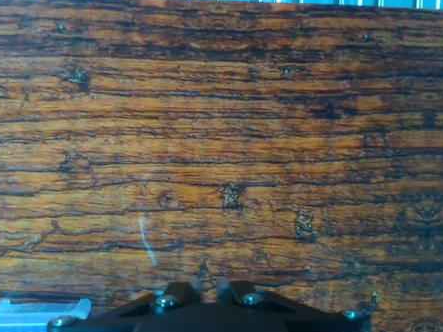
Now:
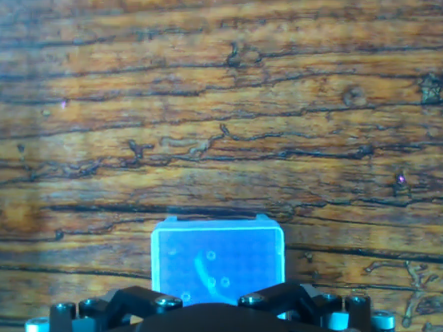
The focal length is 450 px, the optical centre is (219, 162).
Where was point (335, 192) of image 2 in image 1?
[150, 279]
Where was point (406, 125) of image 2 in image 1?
[210, 224]
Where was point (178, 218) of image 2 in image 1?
[11, 302]
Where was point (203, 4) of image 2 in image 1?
[40, 119]
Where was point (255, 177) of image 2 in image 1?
[81, 266]
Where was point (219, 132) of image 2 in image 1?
[51, 227]
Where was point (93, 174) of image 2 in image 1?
out of view
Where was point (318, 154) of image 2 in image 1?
[137, 247]
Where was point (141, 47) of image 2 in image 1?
out of view
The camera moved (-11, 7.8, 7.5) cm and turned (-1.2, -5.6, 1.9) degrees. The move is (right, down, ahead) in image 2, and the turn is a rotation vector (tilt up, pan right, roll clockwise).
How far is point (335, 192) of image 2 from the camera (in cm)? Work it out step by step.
In image 1: (150, 279)
Lens distortion: small
Without the rotation = (150, 279) rotated by (1.2, 5.6, -1.9) degrees = (198, 269)
Parallax in x = 198 − 335 = -137 px
Pixels from centre = 198 − 219 = -21 px
Depth = (focal length × move right − pixels from centre × move ahead) ÷ parallax = (450 × (-11) − (-21) × 7.5) ÷ (-137) = (-4950 − (-157.5)) ÷ (-137) = -4792.5 ÷ (-137) = 35.0 cm
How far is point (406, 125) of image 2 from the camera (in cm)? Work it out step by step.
In image 1: (210, 224)
Lens distortion: small
Without the rotation = (210, 224) rotated by (1.2, 5.6, -1.9) degrees = (256, 214)
Parallax in x = 256 − 406 = -150 px
Pixels from centre = 256 − 219 = 37 px
Depth = (focal length × move right − pixels from centre × move ahead) ÷ parallax = (450 × (-11) − 37 × 7.5) ÷ (-150) = (-4950 − 277.5) ÷ (-150) = -5227.5 ÷ (-150) = 34.9 cm
